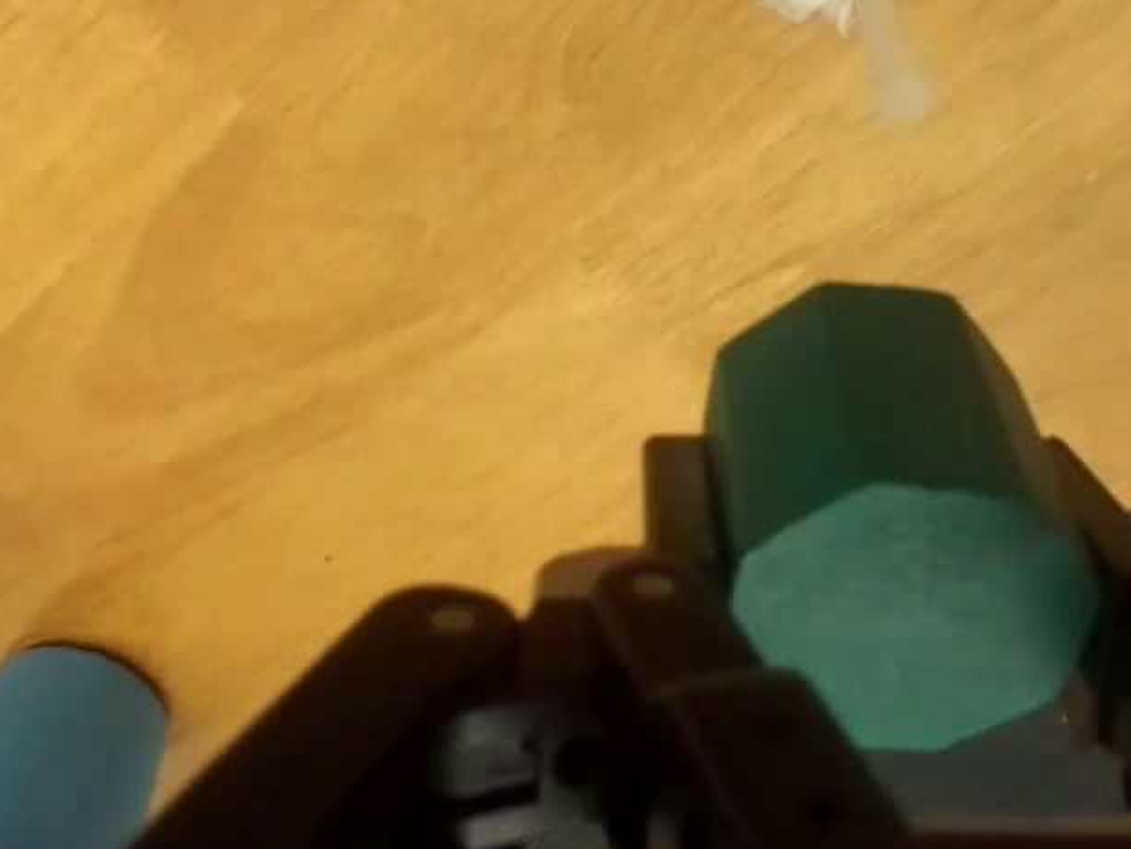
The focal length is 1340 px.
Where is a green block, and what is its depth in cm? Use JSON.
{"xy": [914, 585], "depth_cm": 13.1}
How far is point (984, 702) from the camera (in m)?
0.139
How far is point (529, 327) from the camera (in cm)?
32.7
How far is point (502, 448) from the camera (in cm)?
34.7
